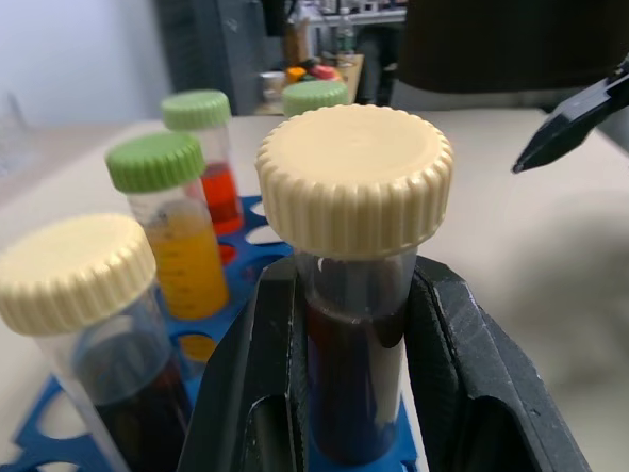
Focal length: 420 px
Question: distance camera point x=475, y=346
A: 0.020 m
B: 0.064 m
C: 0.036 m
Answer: B

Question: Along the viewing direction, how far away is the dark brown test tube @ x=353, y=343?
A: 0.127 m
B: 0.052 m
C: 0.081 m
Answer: C

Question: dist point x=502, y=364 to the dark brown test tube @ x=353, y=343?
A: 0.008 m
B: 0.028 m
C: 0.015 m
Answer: B

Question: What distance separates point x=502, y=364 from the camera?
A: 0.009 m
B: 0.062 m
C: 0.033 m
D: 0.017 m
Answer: B

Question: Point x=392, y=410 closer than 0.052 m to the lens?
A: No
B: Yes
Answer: A

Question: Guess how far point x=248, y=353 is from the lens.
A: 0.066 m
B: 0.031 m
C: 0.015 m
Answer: A

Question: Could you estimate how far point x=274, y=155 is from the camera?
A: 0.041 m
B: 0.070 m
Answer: B

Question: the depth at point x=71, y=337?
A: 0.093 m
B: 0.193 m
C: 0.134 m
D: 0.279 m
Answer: A

